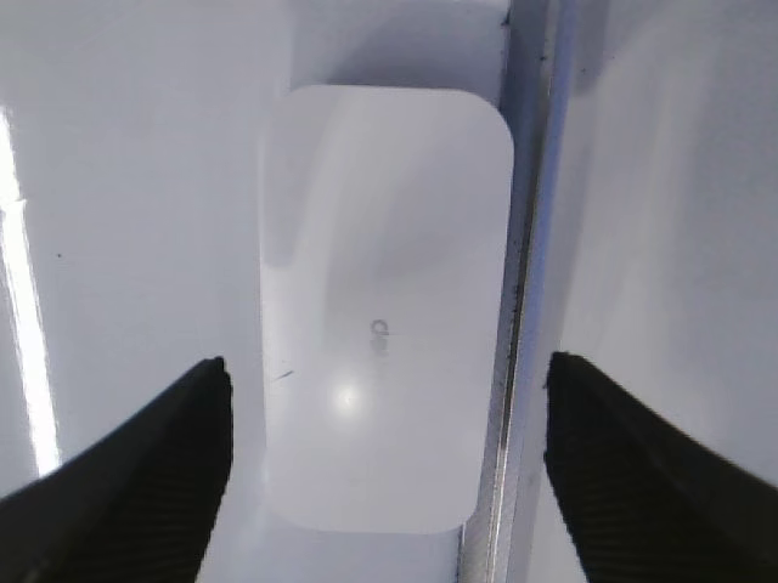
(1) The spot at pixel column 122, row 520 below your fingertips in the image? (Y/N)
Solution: Y.
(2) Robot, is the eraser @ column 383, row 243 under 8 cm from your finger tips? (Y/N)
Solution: Y.
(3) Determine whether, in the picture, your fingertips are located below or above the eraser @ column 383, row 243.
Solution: Below.
